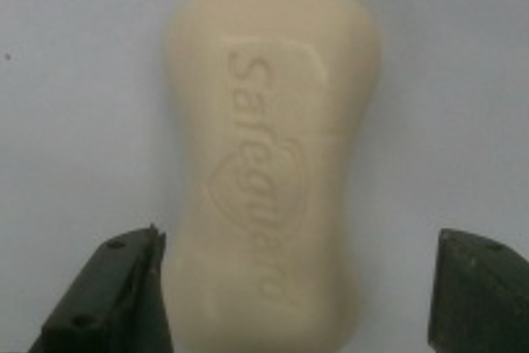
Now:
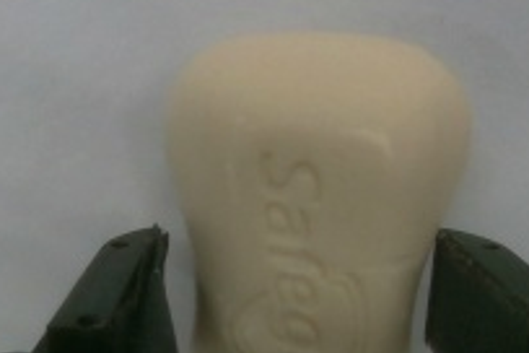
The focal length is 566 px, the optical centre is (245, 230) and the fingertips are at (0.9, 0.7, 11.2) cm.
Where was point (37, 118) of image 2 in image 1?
[68, 56]
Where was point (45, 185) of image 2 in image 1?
[72, 108]
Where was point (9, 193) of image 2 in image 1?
[44, 116]
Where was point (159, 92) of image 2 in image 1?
[160, 34]
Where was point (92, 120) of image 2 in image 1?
[109, 57]
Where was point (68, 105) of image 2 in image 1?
[92, 45]
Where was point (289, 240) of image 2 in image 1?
[249, 116]
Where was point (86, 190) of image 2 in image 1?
[103, 111]
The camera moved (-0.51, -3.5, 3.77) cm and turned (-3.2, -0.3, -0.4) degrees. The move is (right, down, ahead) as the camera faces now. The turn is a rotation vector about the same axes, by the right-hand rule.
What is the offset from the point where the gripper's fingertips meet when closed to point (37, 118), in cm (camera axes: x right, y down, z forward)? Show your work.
In image 1: (68, 56)
Lens distortion: small
With the camera's turn undone = (68, 56) rotated by (3.2, 0.3, 0.4) degrees = (69, 20)
Disparity in y = 20 - 118 = -98 px
Pixels from centre = 20 - 230 = -210 px
Depth = (focal length * move down - pixels from centre * move ahead) / disparity = (566 * (-3.5) - (-210) * 3.77) / (-98) = (-1981 - (-791.7)) / (-98) = -1189.3 / (-98) = 12.1 cm
Right of the camera = (x - centre x) * depth / focal length = (37 - 245) * 12.1 / 566 = -4.4 cm
Down from the camera = (y - centre y) * depth / focal length = (118 - 230) * 12.1 / 566 = -2.4 cm
From the fingertips = (right, down, depth) - fingertips = (-4.4, -2.4, 12.1) - (0.9, 0.7, 11.2) = (-5.3, -3.1, 0.9) cm
Between the fingers? no
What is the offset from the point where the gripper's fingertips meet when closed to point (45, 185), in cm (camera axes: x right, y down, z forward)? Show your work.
In image 1: (72, 108)
Lens distortion: small
With the camera's turn undone = (72, 108) rotated by (3.2, 0.3, 0.4) degrees = (74, 73)
Disparity in y = 73 - 185 = -112 px
Pixels from centre = 73 - 230 = -157 px
Depth = (focal length * move down - pixels from centre * move ahead) / disparity = (566 * (-3.5) - (-157) * 3.77) / (-112) = (-1981 - (-591.89)) / (-112) = -1389.11 / (-112) = 12.4 cm
Right of the camera = (x - centre x) * depth / focal length = (45 - 245) * 12.4 / 566 = -4.4 cm
Down from the camera = (y - centre y) * depth / focal length = (185 - 230) * 12.4 / 566 = -1.0 cm
From the fingertips = (right, down, depth) - fingertips = (-4.4, -1.0, 12.4) - (0.9, 0.7, 11.2) = (-5.3, -1.7, 1.2) cm
Between the fingers? no
